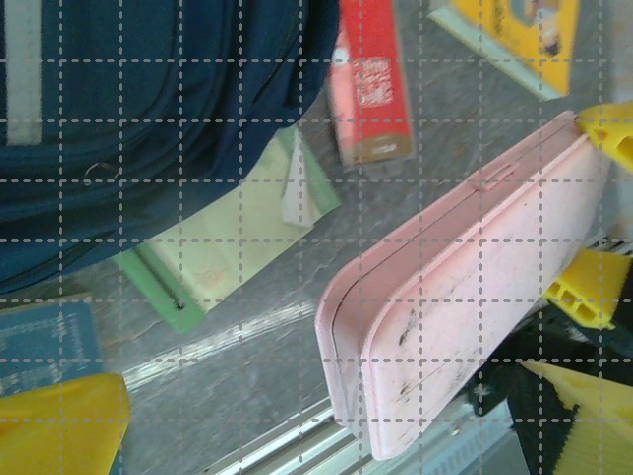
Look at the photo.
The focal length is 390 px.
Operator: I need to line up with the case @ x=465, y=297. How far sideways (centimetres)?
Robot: right: 5.5
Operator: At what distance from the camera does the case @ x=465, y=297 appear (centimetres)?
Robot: 14.4
